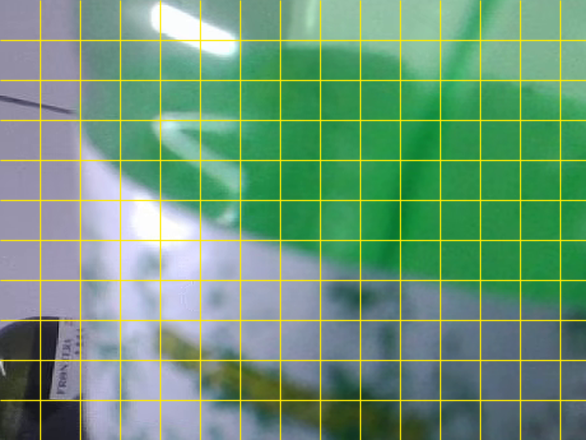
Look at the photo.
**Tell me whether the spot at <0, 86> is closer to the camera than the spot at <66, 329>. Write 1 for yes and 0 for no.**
0

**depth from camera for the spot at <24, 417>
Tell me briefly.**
Estimated at 238 millimetres.

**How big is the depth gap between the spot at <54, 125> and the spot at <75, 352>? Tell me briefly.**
By about 128 millimetres.

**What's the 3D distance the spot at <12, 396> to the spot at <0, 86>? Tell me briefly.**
They're about 204 millimetres apart.

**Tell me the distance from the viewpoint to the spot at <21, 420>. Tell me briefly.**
The depth is 238 millimetres.

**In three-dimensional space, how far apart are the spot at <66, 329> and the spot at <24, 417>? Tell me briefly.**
~39 millimetres

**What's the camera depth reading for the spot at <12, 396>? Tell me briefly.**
Looks like 237 millimetres.

